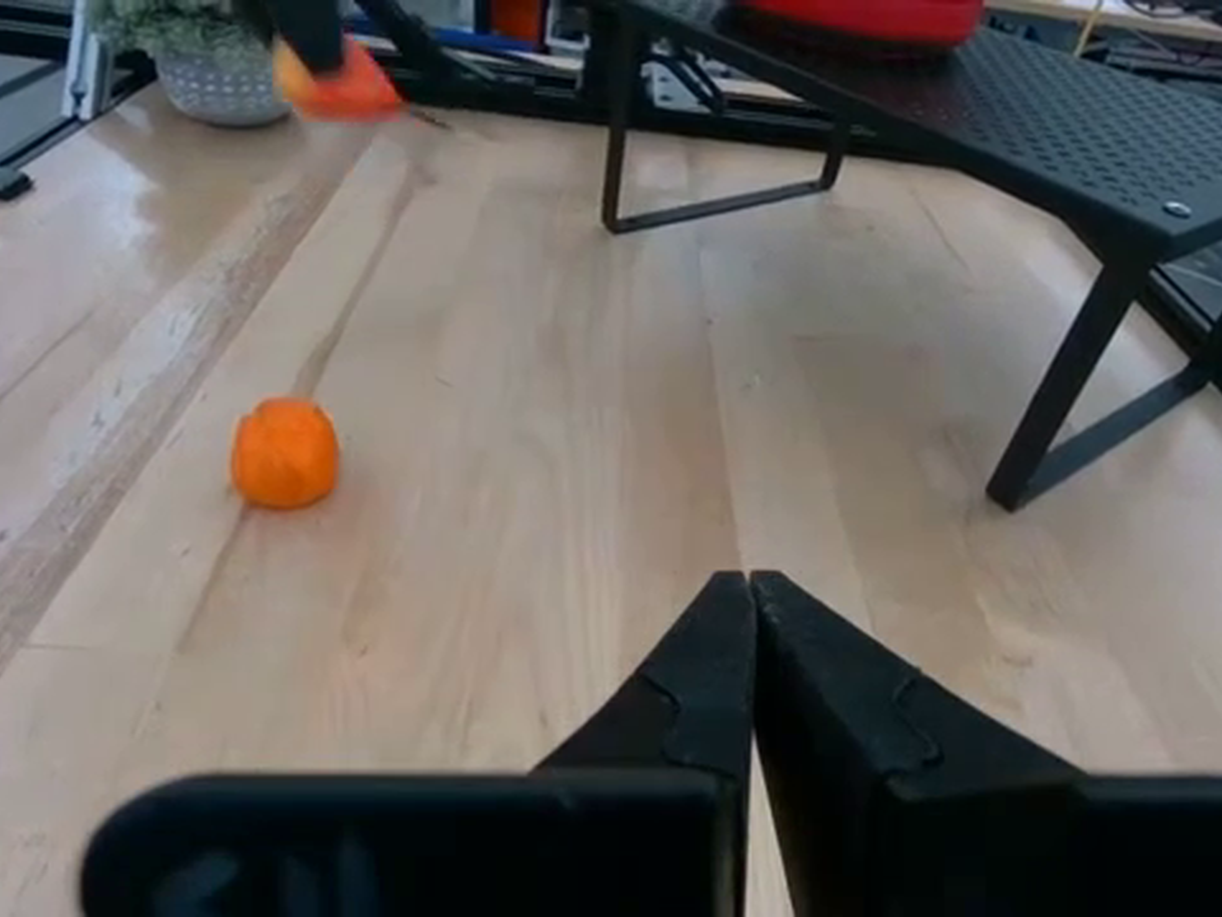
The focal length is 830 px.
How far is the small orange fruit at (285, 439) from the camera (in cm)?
30.9
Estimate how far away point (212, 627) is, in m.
0.268
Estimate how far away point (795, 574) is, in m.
0.321
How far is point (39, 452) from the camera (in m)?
0.319
